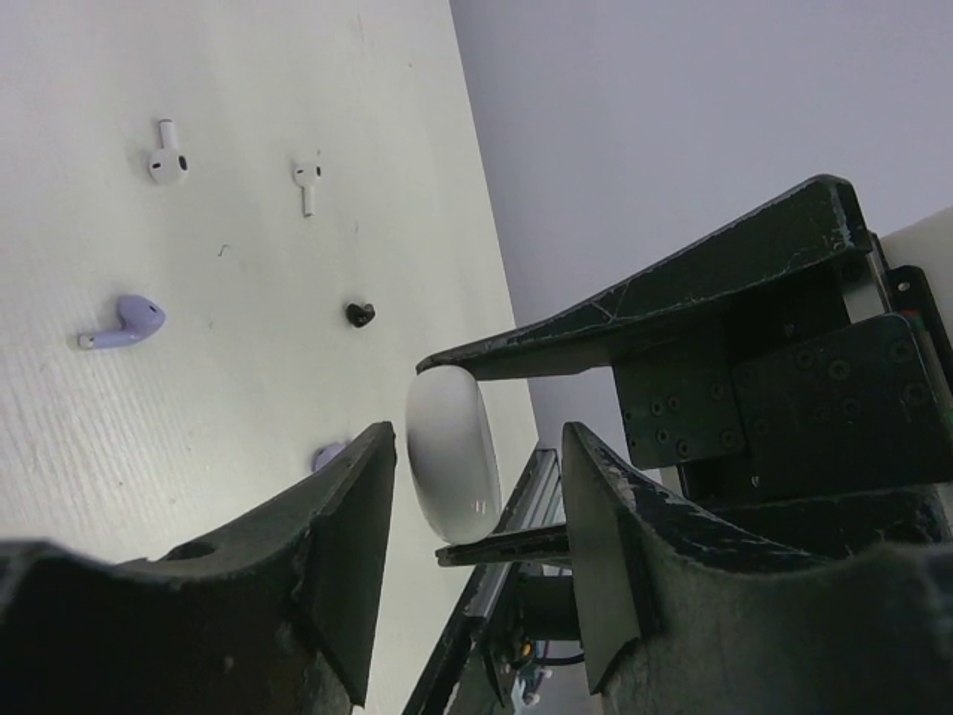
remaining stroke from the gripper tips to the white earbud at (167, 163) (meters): 0.14
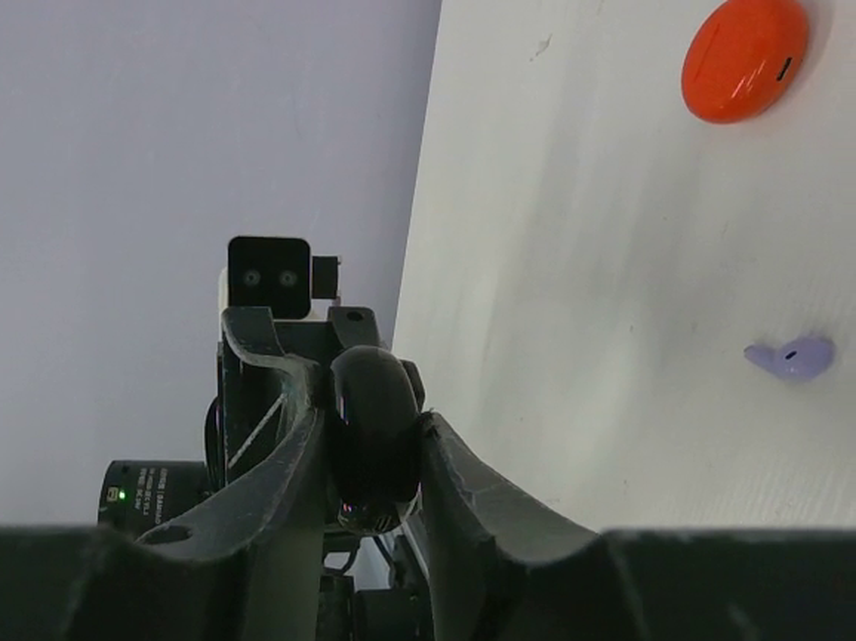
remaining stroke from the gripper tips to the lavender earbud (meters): 0.04
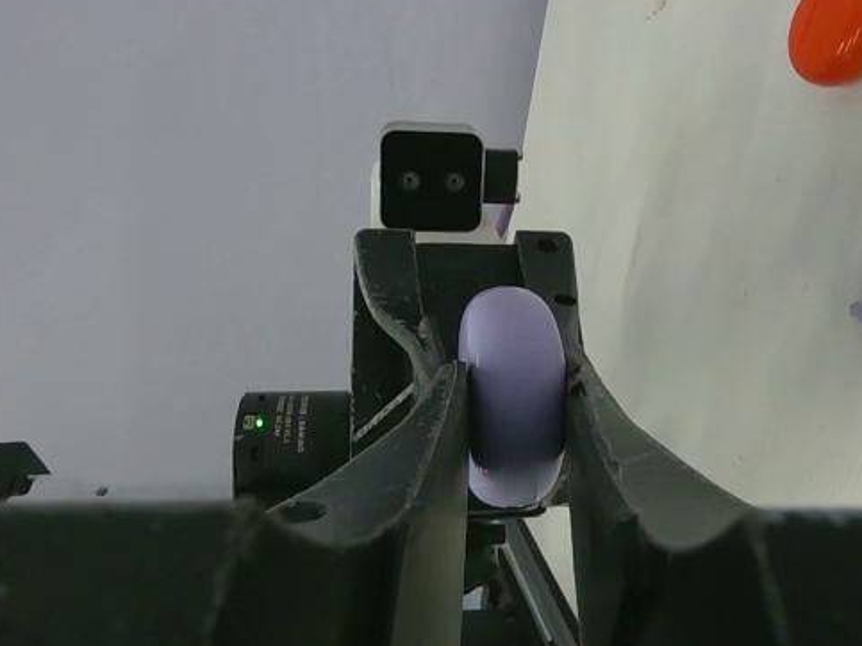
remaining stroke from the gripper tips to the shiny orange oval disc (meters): 0.18
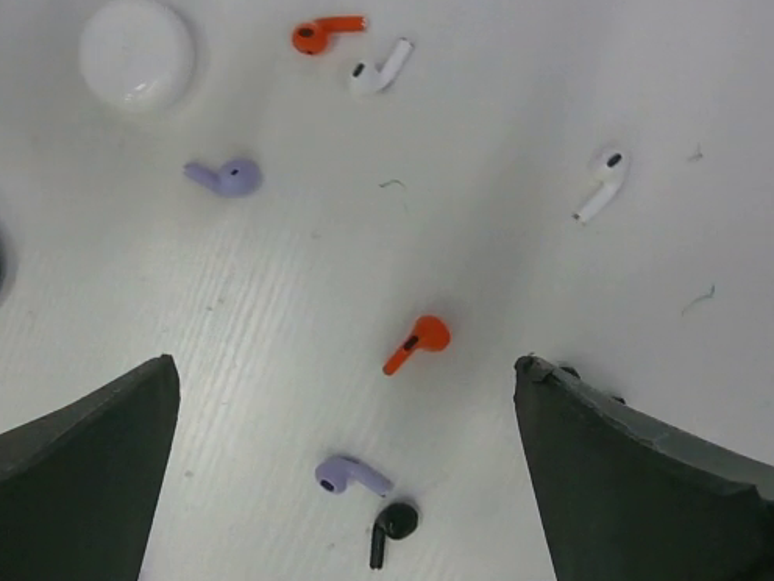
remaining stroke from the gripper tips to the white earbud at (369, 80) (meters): 0.15
